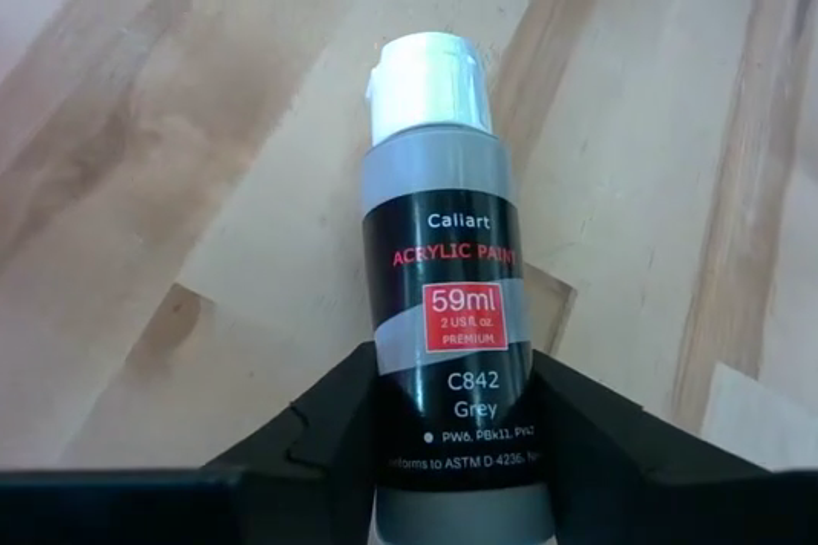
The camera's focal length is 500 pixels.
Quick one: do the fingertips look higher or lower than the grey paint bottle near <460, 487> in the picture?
Higher.

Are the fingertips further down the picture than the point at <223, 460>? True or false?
False.

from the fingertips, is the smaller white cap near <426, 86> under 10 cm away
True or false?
True.

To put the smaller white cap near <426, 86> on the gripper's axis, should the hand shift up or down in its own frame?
Up.

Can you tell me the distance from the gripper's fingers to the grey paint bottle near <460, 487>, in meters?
roughly 0.034 m

